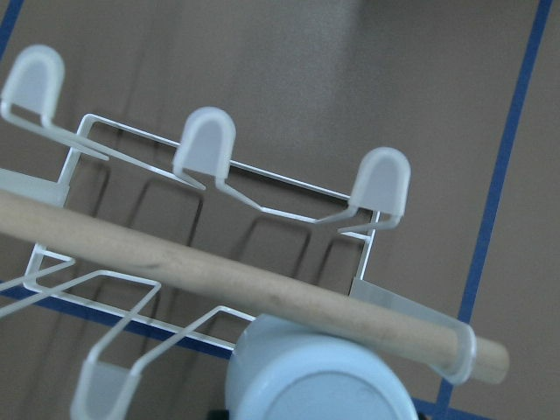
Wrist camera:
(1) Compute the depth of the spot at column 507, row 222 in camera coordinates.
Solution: ~31.6cm
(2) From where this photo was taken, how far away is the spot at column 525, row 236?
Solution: ~31.6cm
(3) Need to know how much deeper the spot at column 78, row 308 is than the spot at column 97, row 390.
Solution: ~15.4cm
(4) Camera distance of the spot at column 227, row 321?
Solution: ~29.9cm
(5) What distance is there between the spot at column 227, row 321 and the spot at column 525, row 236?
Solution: ~23.9cm
